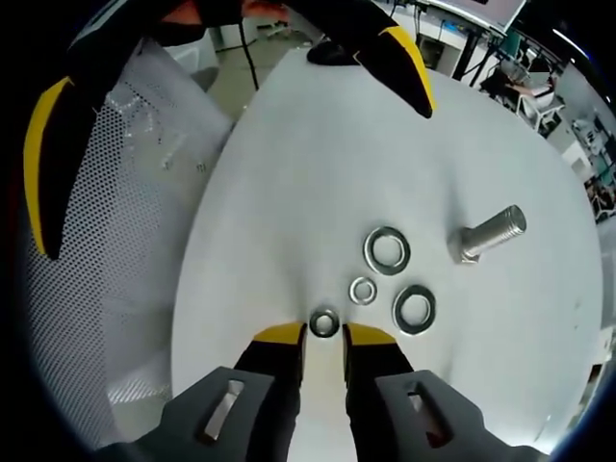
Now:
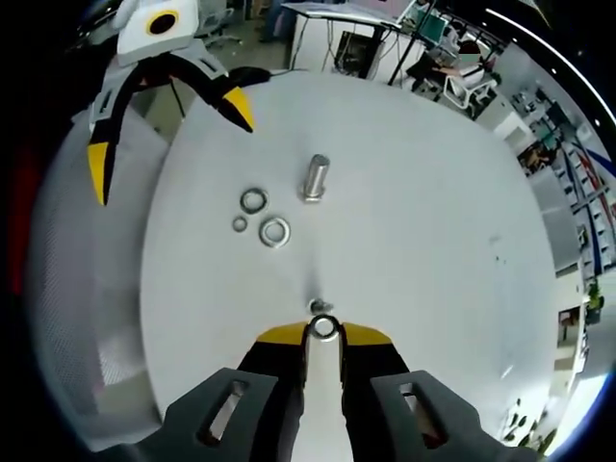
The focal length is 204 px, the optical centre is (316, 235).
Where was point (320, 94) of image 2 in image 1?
[442, 97]
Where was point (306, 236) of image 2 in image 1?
[454, 316]
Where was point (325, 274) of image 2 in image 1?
[461, 368]
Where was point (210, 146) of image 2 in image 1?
[305, 135]
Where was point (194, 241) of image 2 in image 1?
[275, 305]
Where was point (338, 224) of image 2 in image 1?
[486, 298]
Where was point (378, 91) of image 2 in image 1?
[492, 108]
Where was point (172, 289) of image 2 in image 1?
hidden
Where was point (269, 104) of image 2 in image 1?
[386, 93]
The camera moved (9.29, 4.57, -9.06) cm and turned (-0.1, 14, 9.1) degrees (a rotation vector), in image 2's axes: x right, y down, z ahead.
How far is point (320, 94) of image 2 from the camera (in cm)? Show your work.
In image 1: (442, 97)
Lens distortion: too large to triangulate
Depth ≈ 34.2 cm
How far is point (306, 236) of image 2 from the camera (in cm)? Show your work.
In image 1: (454, 316)
Lens distortion: too large to triangulate
Depth ≈ 23.4 cm
